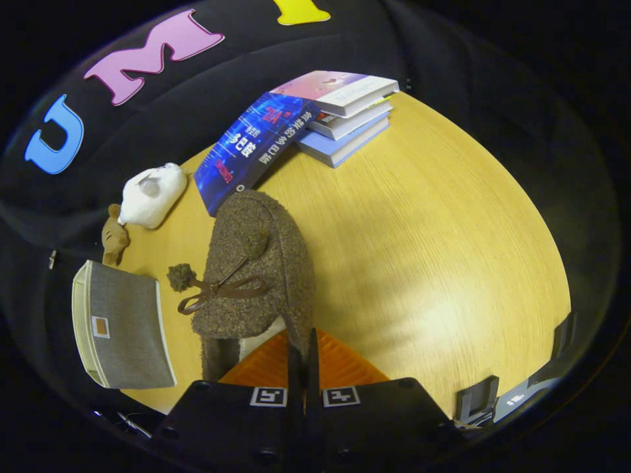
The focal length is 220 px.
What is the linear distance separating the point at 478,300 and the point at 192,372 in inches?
18.01

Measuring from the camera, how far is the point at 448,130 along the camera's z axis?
0.951 ft

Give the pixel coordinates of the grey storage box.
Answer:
(126, 329)

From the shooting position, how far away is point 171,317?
321 mm

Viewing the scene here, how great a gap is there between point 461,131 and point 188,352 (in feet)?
2.199

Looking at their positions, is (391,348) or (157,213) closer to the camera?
(391,348)

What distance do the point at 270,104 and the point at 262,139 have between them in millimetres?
115

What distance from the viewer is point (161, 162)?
0.546 meters

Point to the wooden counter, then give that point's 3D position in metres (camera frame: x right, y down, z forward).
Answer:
(406, 217), at (0.117, -0.029, 0.261)

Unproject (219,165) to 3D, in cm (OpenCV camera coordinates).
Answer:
(-17.7, -15.6, 35.7)

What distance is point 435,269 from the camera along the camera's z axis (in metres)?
0.225

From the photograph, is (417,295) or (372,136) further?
(372,136)

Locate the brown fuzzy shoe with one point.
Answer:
(254, 269)

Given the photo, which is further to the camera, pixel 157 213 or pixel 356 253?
pixel 157 213

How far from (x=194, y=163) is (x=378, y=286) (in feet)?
1.884

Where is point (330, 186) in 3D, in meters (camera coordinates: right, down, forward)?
(0.023, -0.087, 0.317)

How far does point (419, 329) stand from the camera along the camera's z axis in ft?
0.669

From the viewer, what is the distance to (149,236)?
0.446 metres

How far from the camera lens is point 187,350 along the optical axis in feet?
0.928

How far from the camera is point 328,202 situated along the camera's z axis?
1.006ft
